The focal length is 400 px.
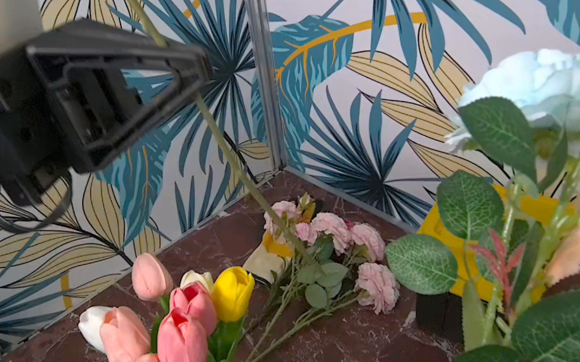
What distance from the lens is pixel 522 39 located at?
22.33 inches

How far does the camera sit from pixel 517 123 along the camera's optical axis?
170mm

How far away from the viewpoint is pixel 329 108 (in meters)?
0.881

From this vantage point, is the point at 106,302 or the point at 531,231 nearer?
the point at 531,231

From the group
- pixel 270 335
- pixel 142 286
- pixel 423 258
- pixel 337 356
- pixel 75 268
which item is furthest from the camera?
pixel 75 268

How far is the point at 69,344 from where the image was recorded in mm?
682

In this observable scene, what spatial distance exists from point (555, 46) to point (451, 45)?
0.443 ft

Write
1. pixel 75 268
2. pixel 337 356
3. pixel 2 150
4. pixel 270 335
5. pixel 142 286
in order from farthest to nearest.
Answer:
1. pixel 75 268
2. pixel 270 335
3. pixel 337 356
4. pixel 142 286
5. pixel 2 150

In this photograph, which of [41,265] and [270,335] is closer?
[270,335]

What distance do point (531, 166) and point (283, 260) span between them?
61.8 centimetres

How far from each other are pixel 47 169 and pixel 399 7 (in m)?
0.618

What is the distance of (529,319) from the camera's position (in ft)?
0.628

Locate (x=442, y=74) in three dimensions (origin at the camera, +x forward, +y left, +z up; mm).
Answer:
(667, -242, 162)

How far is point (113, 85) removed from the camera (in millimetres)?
202

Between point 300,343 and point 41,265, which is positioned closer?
point 300,343

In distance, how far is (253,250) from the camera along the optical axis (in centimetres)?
81.7

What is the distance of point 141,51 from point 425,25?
1.893 ft

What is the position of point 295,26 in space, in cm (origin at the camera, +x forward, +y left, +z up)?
(84.5, -0.7, 30.5)

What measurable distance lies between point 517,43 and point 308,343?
1.664 ft

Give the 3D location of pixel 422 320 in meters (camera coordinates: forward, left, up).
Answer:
(0.633, -0.200, -0.199)

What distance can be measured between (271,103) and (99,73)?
0.806 metres

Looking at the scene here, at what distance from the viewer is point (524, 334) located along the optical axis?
195 mm
